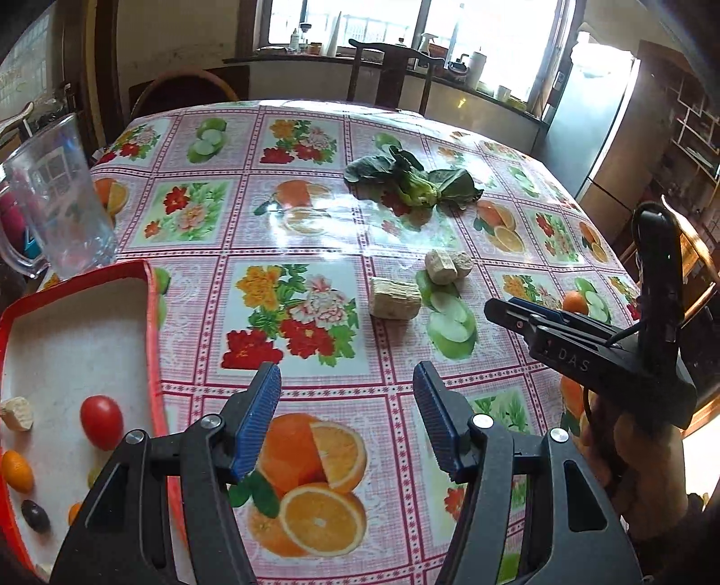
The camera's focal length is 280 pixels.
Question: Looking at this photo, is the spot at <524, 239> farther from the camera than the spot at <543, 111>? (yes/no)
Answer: no

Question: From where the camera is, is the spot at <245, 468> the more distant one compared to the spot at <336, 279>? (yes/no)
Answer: no

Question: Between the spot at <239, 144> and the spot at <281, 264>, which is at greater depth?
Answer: spot at <239, 144>

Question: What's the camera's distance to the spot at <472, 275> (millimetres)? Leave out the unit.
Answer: 249

